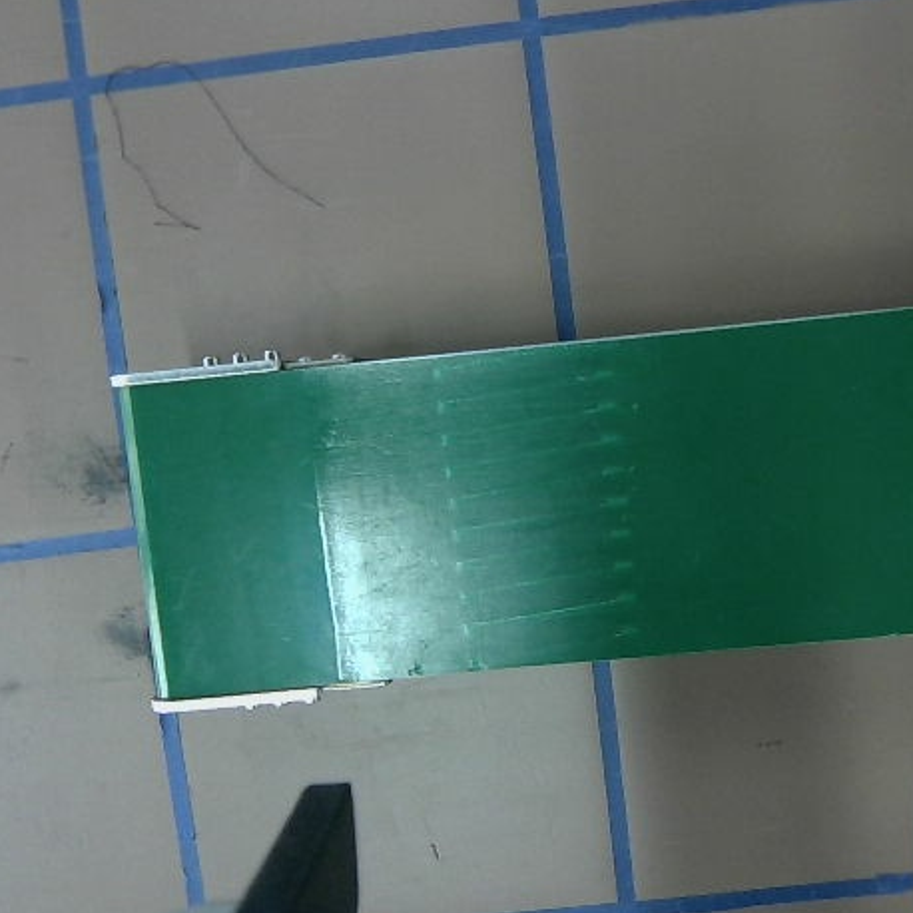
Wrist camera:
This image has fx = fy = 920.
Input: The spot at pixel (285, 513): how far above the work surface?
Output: roughly 65 mm
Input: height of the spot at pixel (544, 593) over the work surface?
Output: roughly 63 mm
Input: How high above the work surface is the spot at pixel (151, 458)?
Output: roughly 68 mm
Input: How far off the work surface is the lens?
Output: roughly 496 mm
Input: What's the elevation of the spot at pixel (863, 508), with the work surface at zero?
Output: roughly 64 mm
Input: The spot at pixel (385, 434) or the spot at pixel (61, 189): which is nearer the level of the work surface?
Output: the spot at pixel (61, 189)
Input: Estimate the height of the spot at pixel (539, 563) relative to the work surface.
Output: roughly 63 mm
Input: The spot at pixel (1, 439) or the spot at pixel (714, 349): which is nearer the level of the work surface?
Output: the spot at pixel (1, 439)
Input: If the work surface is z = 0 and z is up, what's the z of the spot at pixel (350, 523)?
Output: roughly 64 mm
